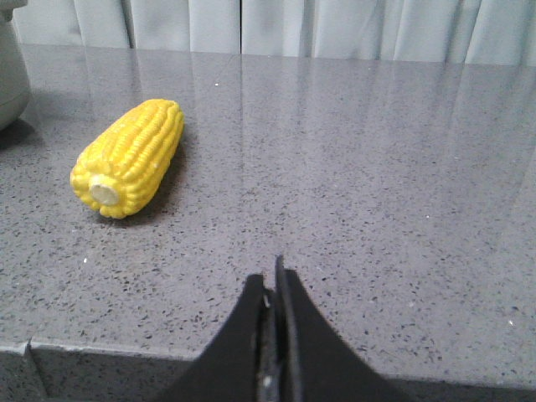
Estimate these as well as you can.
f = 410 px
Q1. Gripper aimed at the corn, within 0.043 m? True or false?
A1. False.

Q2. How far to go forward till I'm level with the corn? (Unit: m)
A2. 0.139

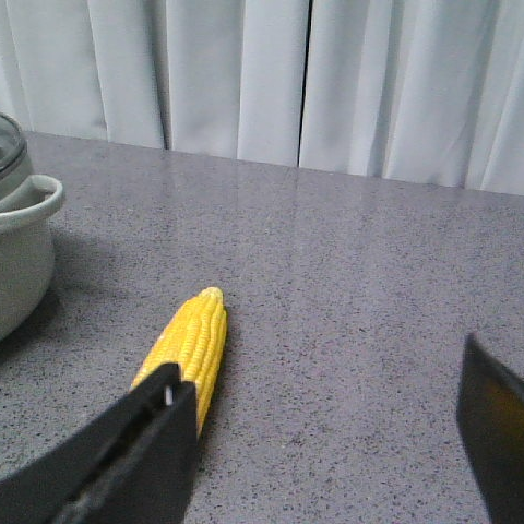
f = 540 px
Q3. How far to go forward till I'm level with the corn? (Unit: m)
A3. 0.232

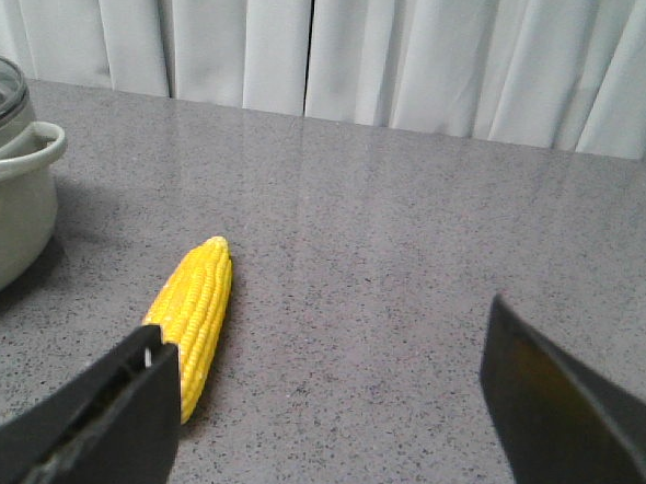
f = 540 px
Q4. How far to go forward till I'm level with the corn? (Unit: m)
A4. 0.210

